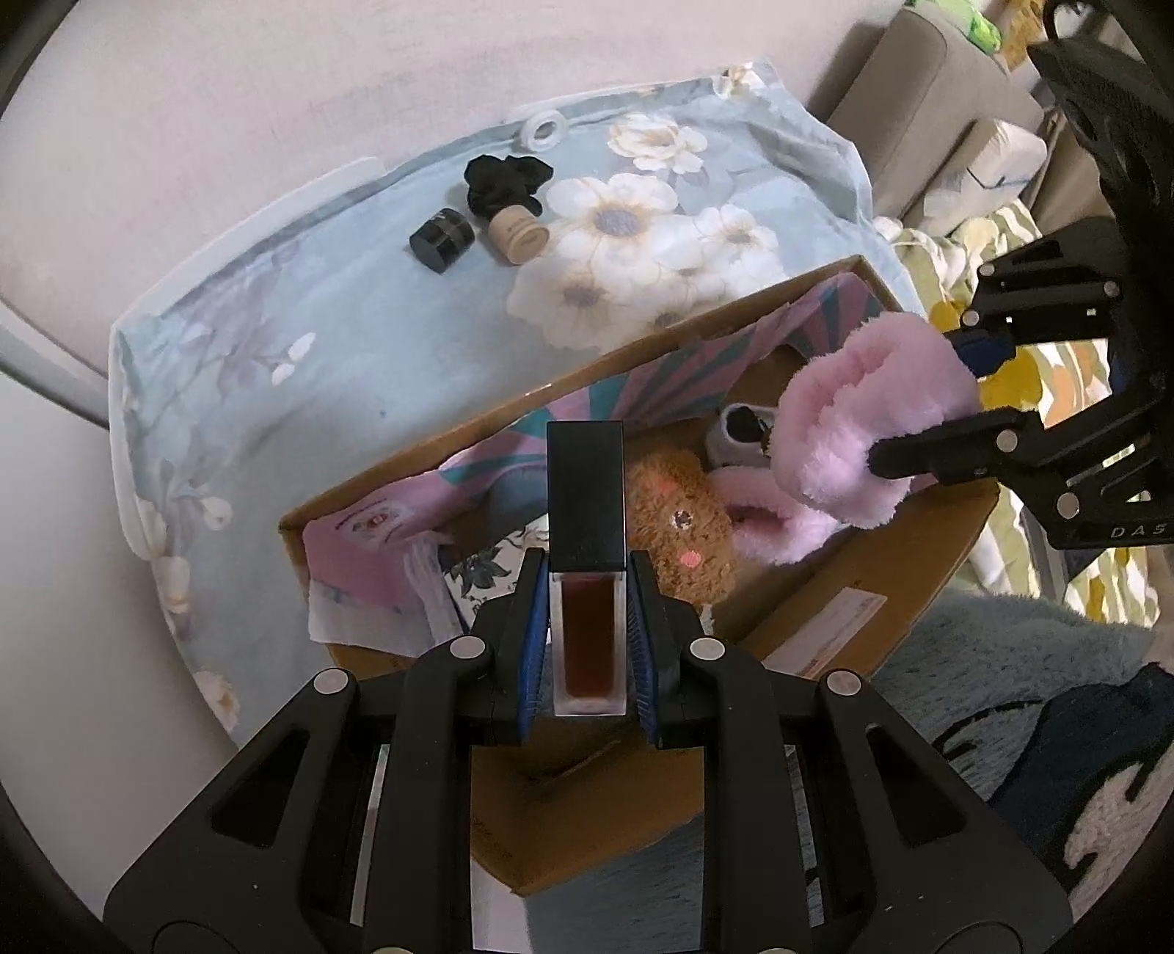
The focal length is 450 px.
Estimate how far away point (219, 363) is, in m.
0.25
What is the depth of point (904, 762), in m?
0.05
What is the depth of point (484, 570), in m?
0.20
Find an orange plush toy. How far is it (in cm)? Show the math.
Location: (679, 521)
Edge pixels: (641, 459), (716, 602)
Apparent size = √((716 − 641)² + (602 − 459)²) = 161 px
True size ≈ 7.9 cm
Depth = focal length × true size ÷ apparent size = 450 × 7.9 ÷ 161 = 22.1 cm
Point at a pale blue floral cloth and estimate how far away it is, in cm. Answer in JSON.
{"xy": [312, 359], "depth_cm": 26.6}
